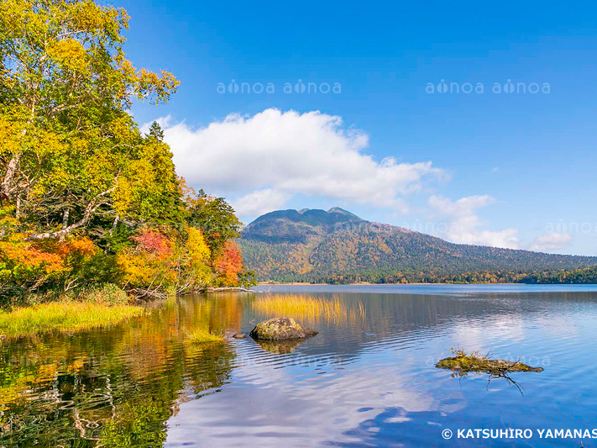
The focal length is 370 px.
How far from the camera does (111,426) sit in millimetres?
7983

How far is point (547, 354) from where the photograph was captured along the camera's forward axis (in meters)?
18.2

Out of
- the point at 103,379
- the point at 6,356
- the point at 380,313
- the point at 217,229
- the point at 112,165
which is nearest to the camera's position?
the point at 103,379

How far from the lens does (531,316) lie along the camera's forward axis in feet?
116

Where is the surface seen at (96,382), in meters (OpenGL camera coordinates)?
(-6.25, -4.87, -11.26)

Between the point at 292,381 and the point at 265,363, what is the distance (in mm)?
2791

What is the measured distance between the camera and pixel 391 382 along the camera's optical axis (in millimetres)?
12817

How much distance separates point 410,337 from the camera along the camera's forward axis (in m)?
22.9

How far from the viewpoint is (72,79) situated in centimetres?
2298

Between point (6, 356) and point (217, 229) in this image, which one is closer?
point (6, 356)

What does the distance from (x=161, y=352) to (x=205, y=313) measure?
17139mm

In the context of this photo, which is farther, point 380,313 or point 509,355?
point 380,313

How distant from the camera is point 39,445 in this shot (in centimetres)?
693

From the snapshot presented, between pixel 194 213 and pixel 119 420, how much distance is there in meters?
59.3

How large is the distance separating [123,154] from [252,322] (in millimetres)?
15698

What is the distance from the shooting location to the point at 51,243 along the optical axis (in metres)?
24.8

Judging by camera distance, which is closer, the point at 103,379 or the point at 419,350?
the point at 103,379

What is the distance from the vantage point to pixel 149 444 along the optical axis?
7315mm

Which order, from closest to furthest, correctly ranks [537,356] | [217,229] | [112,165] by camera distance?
[537,356] → [112,165] → [217,229]

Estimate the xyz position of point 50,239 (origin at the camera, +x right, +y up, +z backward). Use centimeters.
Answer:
(-1736, -106, -2546)

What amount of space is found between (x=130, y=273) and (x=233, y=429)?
34552mm

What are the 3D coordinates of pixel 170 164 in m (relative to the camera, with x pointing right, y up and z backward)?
(-9.49, 4.39, -27.07)

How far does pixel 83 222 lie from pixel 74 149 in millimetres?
5750
